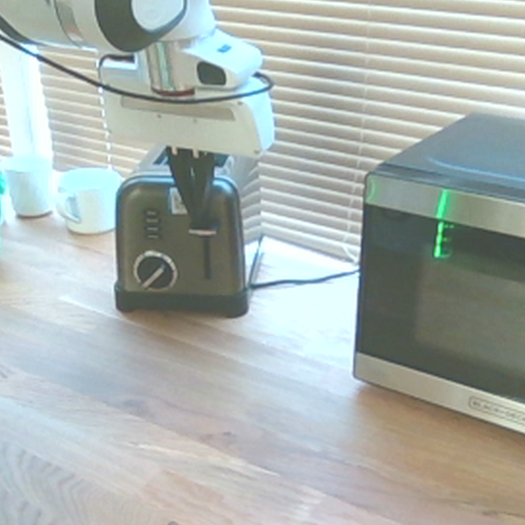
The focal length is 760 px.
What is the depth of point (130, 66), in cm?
81.8
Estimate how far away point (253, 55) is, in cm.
76.2
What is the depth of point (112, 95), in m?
0.833
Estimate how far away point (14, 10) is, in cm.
68.3
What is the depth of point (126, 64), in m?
0.819
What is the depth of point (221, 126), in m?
0.798
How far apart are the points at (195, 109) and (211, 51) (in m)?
0.069
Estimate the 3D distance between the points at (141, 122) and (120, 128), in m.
0.032
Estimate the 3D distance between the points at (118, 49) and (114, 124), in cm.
19.1
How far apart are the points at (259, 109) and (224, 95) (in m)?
0.037
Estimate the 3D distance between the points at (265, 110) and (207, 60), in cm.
7.6
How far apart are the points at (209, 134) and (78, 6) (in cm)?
20.1
